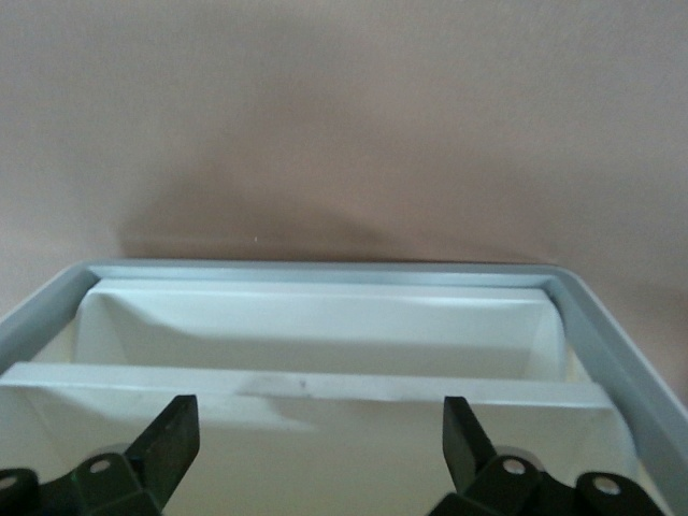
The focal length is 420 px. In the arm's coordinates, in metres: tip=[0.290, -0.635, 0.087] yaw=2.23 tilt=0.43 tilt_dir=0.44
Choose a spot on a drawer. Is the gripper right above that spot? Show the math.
Drawer: at (324, 324)
Spot straight below the gripper: (322, 412)
Error right in the image: about -0.009 m
Error up in the image: about -0.005 m (measured parallel to the ground, though from here the point appears above the landing spot)
Image right, in the arm's axes = (cos(yaw), sin(yaw)) = (cos(2.23), sin(2.23)) = (-0.612, 0.790)
Image up, in the arm's axes = (-sin(yaw), cos(yaw)) = (-0.790, -0.612)
Move = error right * image right + error up * image up = -0.009 * (-0.612, 0.790) + (-0.005) * (-0.790, -0.612) = (0.009, -0.004) m
New position = tip + move = (0.290, -0.635) + (0.009, -0.004) = (0.299, -0.639) m
Length of the move = sqrt(0.009^2 + (-0.004)^2) = 0.010 m
Lined up (within 0.02 m)? 0.010 < 0.02, so yes
